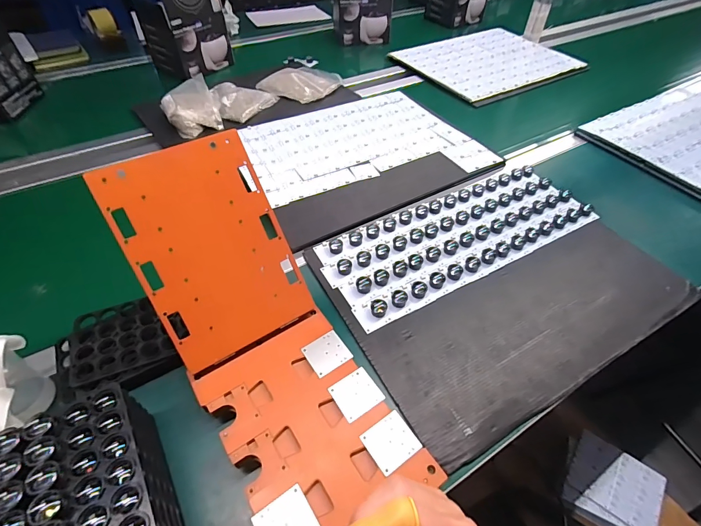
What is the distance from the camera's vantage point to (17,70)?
85.0 cm

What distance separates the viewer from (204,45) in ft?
3.222

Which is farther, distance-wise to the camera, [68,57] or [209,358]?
[68,57]

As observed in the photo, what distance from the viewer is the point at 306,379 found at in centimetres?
41.2

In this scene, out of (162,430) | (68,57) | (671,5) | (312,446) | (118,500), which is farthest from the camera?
(671,5)

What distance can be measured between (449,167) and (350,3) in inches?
29.41

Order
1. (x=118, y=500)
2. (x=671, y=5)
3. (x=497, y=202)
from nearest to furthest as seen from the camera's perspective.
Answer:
1. (x=118, y=500)
2. (x=497, y=202)
3. (x=671, y=5)

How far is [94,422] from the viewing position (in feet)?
1.074

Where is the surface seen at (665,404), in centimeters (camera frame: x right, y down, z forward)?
(82.0, 36.9, 94.8)

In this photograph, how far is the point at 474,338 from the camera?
1.577ft

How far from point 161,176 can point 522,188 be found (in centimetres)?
59.4

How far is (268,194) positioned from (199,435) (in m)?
0.400

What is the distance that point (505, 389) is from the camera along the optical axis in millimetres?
435

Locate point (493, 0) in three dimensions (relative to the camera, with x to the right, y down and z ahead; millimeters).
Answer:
(627, -1151, 1596)

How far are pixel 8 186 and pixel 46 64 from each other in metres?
0.556

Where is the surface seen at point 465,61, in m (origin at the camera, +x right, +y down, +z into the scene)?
(0.339, -0.591, 1.070)

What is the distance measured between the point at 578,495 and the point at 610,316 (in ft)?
1.715

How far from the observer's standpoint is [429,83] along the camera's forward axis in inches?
39.22

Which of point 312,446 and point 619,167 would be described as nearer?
point 312,446

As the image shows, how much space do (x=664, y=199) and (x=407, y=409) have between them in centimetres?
65.8

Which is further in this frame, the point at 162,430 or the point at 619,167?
the point at 619,167

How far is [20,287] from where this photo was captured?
29.57 inches

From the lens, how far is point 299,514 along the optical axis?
1.078 feet
